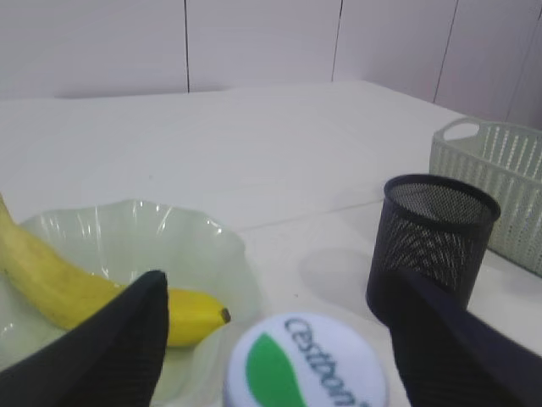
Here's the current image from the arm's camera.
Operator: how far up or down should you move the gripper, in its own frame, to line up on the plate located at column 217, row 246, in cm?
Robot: Down 10 centimetres.
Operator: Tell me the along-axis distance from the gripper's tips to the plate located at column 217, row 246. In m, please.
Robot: 0.21 metres.
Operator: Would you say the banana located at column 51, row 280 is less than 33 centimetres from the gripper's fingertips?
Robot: Yes.
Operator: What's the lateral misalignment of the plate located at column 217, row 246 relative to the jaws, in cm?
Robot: Left 5 centimetres.
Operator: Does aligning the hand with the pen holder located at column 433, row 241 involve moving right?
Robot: Yes.
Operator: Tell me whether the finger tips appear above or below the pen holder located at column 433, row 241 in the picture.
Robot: Below.
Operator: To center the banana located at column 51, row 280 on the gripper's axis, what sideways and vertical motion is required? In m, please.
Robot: Left 0.16 metres; down 0.10 metres.
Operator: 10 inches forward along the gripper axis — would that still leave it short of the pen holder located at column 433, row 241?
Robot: No.
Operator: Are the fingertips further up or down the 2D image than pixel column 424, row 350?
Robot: Up.
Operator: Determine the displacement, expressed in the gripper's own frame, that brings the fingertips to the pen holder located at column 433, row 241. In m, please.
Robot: Right 0.11 metres; down 0.07 metres; forward 0.16 metres.
